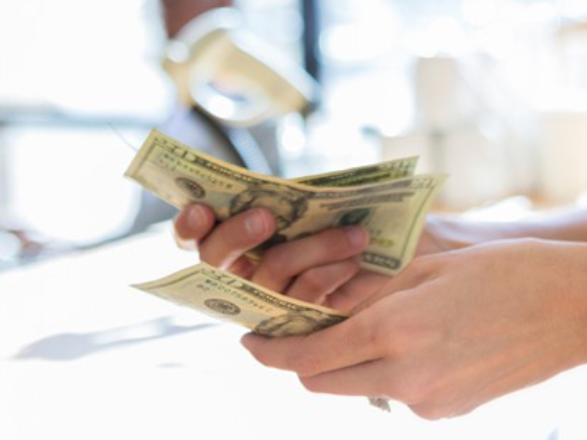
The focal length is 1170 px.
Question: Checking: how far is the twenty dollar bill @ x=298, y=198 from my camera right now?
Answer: 56.1 cm.

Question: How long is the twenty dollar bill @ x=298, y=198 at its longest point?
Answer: 14.5 cm.

